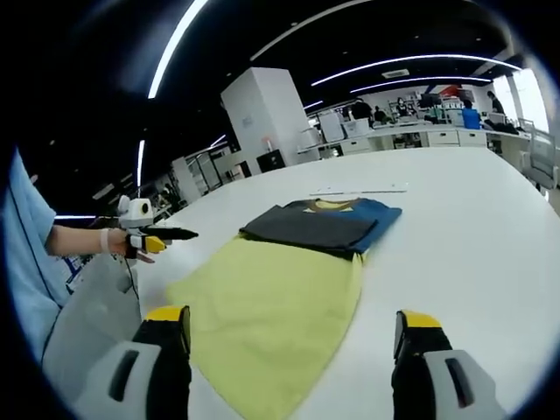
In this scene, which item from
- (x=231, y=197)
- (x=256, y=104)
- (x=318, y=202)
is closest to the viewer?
(x=318, y=202)

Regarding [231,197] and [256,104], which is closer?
[231,197]

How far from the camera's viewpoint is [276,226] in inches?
16.17

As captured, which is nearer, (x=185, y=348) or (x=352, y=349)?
(x=185, y=348)

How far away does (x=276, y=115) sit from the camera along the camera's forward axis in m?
2.587

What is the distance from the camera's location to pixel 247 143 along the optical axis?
3.099 m

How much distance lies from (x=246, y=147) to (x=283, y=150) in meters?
0.869

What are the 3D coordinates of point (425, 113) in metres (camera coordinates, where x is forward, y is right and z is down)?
(3.557, 4.005, -3.262)

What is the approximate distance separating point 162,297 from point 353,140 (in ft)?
7.776

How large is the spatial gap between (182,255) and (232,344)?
0.398m

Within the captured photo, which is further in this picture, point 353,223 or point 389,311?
point 353,223

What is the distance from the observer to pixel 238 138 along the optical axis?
124.93 inches

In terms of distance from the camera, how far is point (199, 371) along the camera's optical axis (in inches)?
5.62

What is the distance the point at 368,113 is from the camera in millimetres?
3466

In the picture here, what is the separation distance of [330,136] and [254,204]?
2072 millimetres

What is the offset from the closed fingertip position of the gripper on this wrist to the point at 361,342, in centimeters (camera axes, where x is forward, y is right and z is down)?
(0.8, 5.6, 5.4)

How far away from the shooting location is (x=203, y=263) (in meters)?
0.386

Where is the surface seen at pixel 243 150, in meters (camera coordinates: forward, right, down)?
(3.241, -0.870, -1.414)

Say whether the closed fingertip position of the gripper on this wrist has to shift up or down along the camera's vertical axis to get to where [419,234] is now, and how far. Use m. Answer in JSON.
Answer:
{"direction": "up", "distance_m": 0.040}

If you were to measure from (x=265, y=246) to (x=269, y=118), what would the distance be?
2792 mm

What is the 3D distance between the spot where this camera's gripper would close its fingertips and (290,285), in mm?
115

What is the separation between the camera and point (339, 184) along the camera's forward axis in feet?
1.863

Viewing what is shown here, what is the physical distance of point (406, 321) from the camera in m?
0.074

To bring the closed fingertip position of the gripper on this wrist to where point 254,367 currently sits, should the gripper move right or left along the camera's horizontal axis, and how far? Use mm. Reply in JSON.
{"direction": "left", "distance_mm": 47}

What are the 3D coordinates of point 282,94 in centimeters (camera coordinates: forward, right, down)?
(263.7, -12.6, -227.4)

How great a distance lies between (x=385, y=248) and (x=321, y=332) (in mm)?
149

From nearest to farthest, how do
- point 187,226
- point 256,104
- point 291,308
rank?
point 291,308
point 187,226
point 256,104
